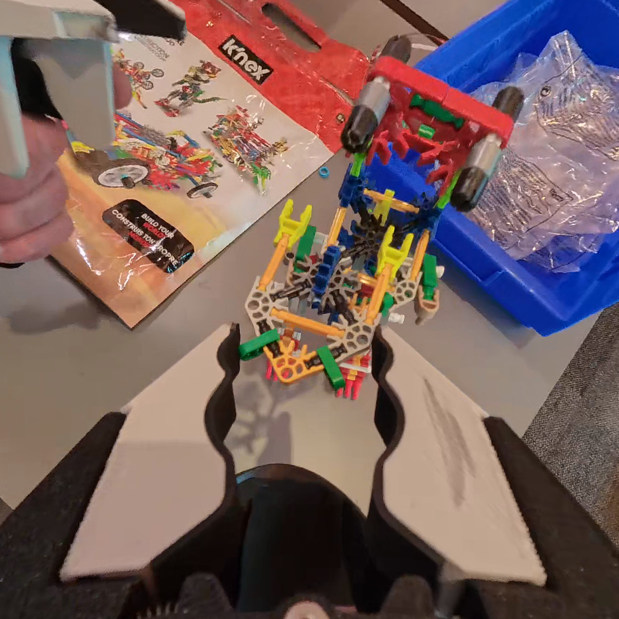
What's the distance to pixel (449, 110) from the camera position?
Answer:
roughly 0.131 m
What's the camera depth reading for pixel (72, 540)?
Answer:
roughly 0.060 m
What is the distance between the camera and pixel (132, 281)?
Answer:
roughly 0.301 m
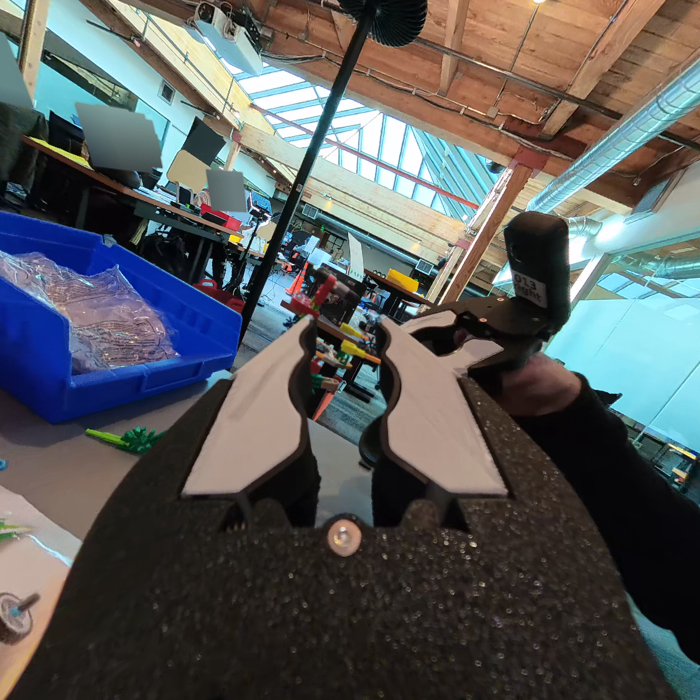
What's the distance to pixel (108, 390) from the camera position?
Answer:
roughly 0.260 m
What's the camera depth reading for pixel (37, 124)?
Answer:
roughly 2.602 m
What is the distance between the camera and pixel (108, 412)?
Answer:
roughly 0.287 m
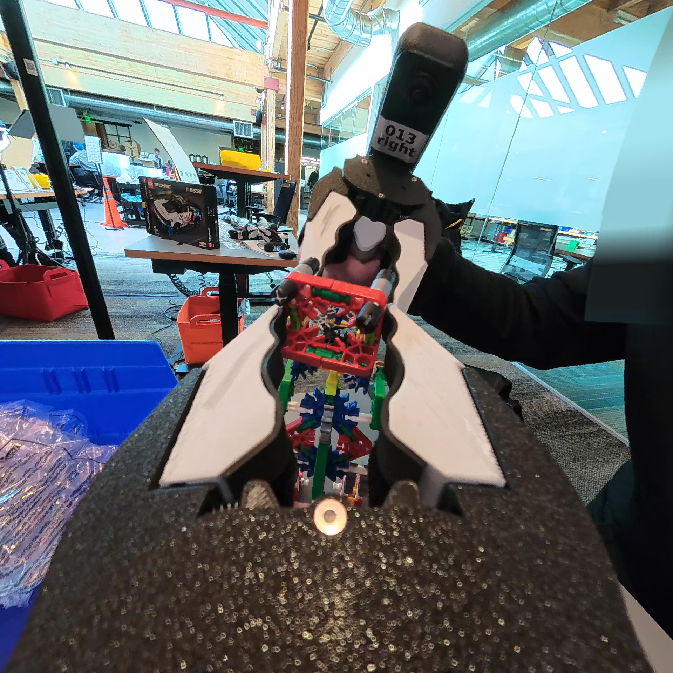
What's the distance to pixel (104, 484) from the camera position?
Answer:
roughly 0.060 m
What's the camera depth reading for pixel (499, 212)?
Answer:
roughly 2.151 m
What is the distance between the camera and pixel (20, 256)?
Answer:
roughly 2.145 m
